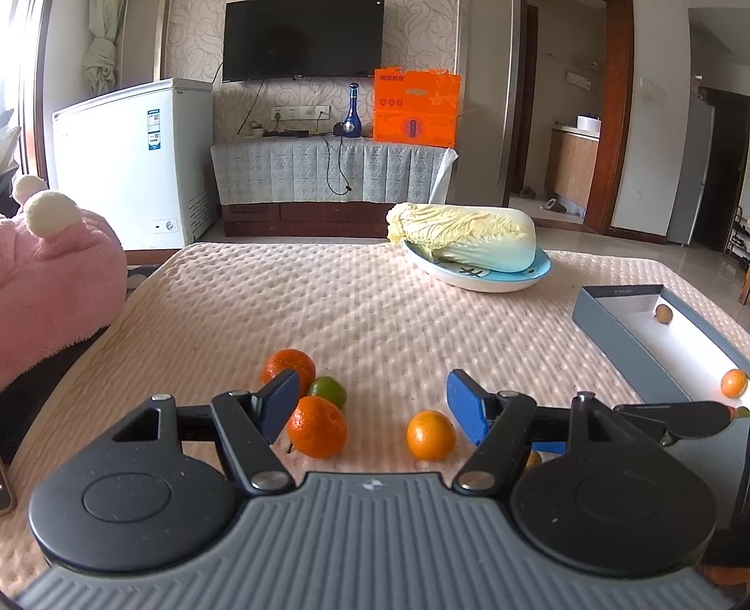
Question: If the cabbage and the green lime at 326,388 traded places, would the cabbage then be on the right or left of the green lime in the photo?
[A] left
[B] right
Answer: [A]

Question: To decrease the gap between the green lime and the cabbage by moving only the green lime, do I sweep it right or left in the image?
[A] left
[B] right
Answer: [B]

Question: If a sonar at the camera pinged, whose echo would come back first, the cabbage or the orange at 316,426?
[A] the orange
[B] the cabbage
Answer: [A]

